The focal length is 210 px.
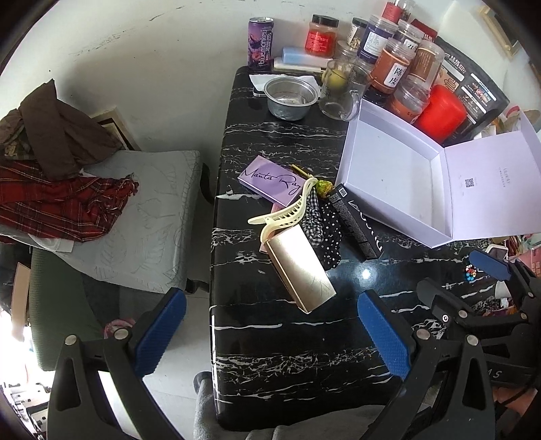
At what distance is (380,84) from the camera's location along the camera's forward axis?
291 mm

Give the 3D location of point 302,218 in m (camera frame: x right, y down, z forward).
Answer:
(0.044, -0.013, 0.275)

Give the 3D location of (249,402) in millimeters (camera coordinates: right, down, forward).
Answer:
(-29, 246, 216)

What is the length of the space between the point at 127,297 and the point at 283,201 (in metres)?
1.087

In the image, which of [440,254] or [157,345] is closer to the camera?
[157,345]

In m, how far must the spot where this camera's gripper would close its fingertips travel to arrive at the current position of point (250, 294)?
0.146

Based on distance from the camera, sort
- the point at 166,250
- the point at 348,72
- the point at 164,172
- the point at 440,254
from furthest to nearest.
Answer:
the point at 164,172 > the point at 166,250 > the point at 348,72 > the point at 440,254

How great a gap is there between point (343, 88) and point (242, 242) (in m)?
0.307

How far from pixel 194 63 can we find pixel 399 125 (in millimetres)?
530

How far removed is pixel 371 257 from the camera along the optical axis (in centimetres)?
27.3

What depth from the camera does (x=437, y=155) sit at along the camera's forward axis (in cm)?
33.2

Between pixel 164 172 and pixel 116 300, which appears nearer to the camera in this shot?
pixel 164 172

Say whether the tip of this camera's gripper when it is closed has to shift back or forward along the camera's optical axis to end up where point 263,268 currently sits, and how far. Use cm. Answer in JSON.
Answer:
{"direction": "forward", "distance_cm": 14.5}

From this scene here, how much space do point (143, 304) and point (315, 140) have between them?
1.084 metres

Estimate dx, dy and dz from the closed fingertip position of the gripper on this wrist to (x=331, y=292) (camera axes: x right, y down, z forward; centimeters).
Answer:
(7.5, 4.2, 10.4)

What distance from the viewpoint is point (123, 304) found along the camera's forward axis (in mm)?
875

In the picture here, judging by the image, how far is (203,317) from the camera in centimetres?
91.0

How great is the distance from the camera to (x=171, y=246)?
0.557m

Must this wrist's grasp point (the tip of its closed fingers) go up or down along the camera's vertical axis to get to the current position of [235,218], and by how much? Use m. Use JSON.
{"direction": "up", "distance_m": 0.050}

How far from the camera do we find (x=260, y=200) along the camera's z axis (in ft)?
0.996

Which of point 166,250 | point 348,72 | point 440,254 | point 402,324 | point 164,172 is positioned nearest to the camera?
point 402,324

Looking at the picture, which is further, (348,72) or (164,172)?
(164,172)

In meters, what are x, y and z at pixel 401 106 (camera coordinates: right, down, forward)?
(0.278, -0.259, 0.316)

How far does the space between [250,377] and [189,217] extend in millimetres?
501

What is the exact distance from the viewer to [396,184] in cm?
32.8

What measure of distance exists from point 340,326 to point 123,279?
610mm

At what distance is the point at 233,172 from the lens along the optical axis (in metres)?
0.315
